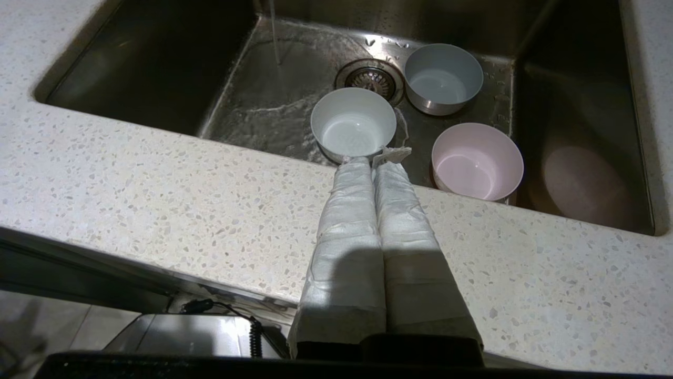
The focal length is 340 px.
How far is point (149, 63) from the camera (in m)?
0.410
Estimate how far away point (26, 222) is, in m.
0.225
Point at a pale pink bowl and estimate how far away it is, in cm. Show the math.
Pixel: (477, 161)
Edges: (432, 150), (523, 170)
Apparent size = √((523 - 432)² + (170 - 150)²) = 93 px
Real size ≈ 13.3 cm
Distance from the camera = focal length · real size / apparent size = 340 · 13.3 / 93 = 48.6 cm
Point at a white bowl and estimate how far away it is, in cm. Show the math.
Pixel: (354, 124)
Edges: (312, 130), (394, 115)
Apparent size = √((394 - 312)² + (130 - 115)²) = 83 px
Real size ≈ 12.6 cm
Distance from the camera = focal length · real size / apparent size = 340 · 12.6 / 83 = 51.6 cm
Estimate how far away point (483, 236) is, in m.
0.221
